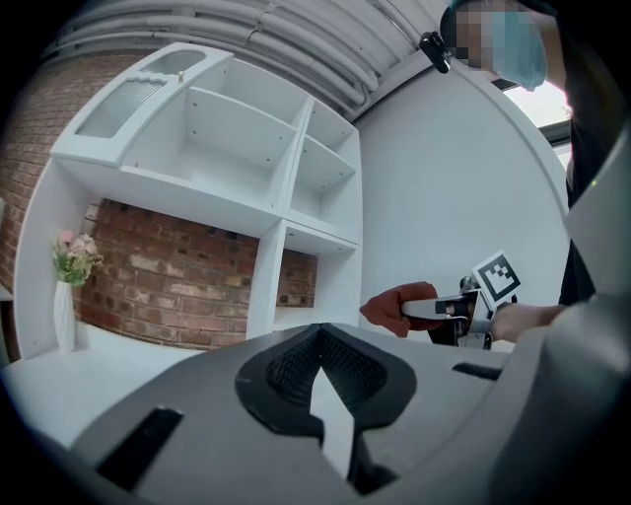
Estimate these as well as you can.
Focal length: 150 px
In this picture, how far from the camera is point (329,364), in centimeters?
9.1 centimeters.
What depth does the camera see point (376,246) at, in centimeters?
84.4 centimeters.
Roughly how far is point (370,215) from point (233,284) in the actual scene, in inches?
33.8 inches.
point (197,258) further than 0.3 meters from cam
Yes.
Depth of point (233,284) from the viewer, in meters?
0.526 meters.
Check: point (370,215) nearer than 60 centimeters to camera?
No.
